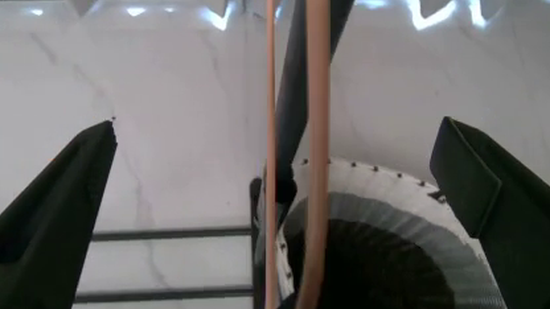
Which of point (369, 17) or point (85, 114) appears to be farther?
point (369, 17)

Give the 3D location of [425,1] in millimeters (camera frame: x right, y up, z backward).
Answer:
(437, 448, -1275)

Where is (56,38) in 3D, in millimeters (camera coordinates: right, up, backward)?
(-639, 338, -1192)

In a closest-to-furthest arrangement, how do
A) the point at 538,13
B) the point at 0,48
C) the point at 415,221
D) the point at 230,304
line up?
the point at 415,221 → the point at 230,304 → the point at 0,48 → the point at 538,13

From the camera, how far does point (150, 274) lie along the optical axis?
1.023 meters

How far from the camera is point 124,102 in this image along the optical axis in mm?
1152

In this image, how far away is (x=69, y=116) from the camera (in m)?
1.126

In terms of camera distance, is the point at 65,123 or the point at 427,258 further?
the point at 65,123

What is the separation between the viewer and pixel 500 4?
1.242m

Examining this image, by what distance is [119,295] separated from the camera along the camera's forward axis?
0.998 metres

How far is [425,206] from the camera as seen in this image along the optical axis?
0.735 metres

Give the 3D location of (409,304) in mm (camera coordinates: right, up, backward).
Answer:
(277, -313, -921)

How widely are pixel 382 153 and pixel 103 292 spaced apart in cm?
78.8

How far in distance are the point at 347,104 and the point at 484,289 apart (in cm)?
58.3

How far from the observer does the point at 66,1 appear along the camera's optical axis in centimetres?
122.8

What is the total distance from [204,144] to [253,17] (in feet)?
1.373

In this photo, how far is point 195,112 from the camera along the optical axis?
1.159m

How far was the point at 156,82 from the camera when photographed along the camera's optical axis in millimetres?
1176

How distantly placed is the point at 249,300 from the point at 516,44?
1.060m

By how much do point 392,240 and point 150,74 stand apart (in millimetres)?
768

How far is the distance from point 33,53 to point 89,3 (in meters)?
0.217

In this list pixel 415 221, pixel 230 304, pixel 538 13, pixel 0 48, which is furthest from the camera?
pixel 538 13
